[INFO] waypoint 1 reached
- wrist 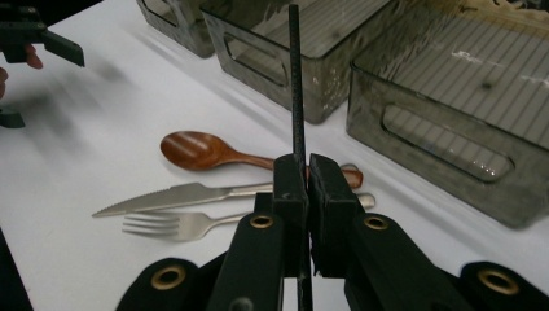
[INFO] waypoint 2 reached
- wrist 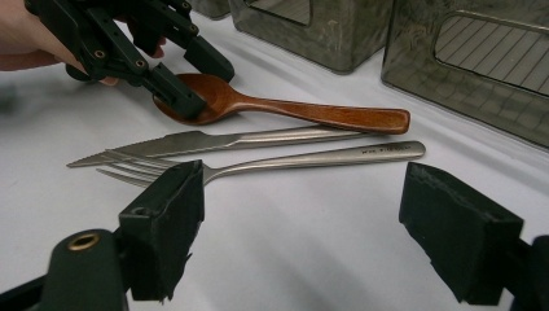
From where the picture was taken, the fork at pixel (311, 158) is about 17 cm away.
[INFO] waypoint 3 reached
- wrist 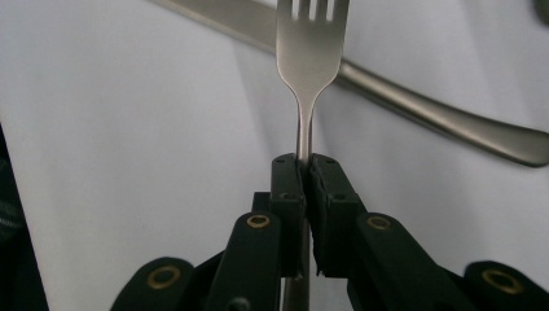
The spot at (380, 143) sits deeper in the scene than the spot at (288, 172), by 4 cm.
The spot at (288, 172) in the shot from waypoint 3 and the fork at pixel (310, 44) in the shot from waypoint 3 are 5 cm apart.
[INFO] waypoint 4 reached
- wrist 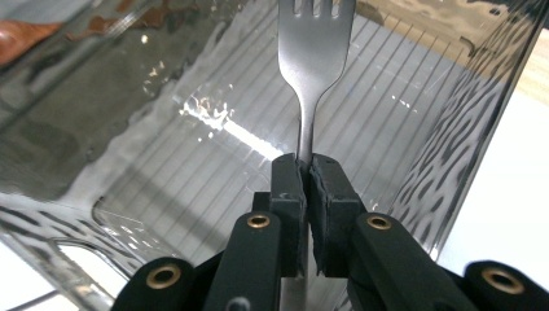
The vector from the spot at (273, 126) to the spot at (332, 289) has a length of 10 cm.
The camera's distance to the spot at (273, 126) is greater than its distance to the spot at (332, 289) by 4 cm.
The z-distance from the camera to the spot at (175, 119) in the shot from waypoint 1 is 30 cm.
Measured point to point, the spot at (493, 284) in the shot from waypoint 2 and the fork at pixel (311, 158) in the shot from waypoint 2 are 11 cm apart.
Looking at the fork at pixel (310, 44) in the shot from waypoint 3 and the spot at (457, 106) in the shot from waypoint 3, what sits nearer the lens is the fork at pixel (310, 44) in the shot from waypoint 3.
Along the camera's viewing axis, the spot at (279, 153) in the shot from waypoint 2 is 18 cm out.
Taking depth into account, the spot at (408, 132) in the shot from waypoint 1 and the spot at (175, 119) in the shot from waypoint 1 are 23 cm apart.
